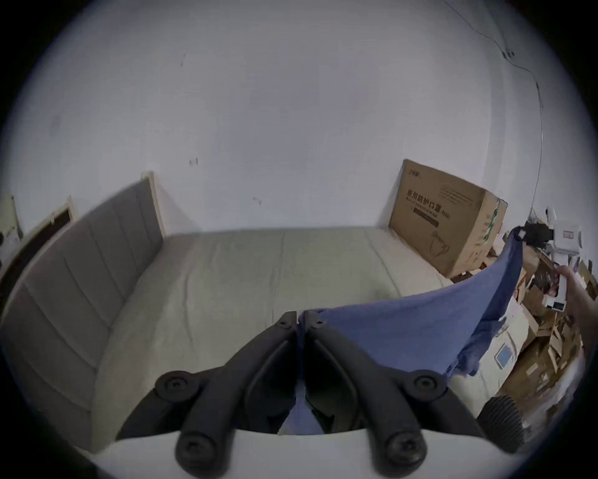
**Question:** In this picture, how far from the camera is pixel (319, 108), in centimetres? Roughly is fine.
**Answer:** 73 centimetres

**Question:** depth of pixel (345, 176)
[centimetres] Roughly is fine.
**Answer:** 96 centimetres

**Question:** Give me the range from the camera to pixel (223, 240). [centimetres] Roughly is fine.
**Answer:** 87 centimetres

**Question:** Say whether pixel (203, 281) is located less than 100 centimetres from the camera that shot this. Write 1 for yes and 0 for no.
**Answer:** 1

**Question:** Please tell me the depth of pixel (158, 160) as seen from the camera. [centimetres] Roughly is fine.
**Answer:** 67 centimetres

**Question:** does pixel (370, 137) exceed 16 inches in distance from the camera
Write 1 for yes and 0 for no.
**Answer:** 1

